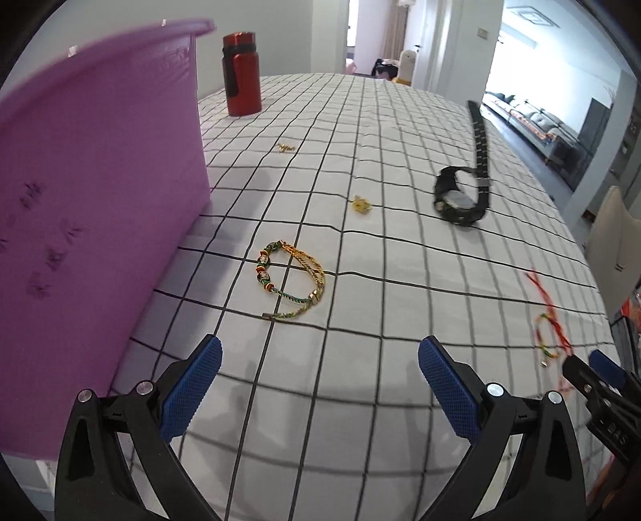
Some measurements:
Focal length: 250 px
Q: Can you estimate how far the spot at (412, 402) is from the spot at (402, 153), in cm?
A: About 32.7cm.
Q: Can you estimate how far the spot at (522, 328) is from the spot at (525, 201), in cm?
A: About 26.2cm.
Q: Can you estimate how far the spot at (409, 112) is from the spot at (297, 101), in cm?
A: About 26.5cm.
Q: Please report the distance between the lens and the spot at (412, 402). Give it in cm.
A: 13.5cm from the camera.
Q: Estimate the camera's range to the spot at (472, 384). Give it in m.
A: 0.068m.
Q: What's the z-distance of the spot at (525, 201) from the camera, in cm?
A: It's 29.4cm away.
